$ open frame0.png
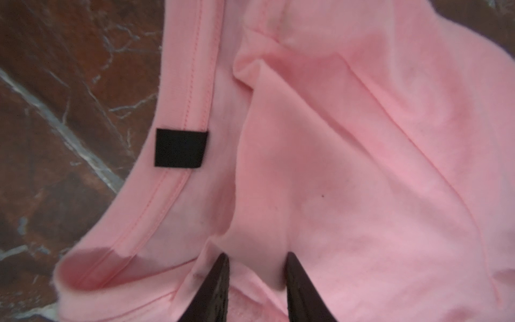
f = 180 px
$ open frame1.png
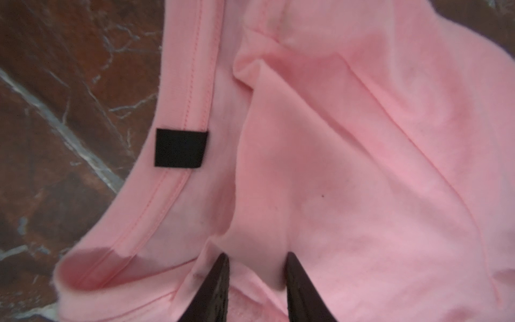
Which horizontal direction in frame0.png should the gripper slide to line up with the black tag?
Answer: left
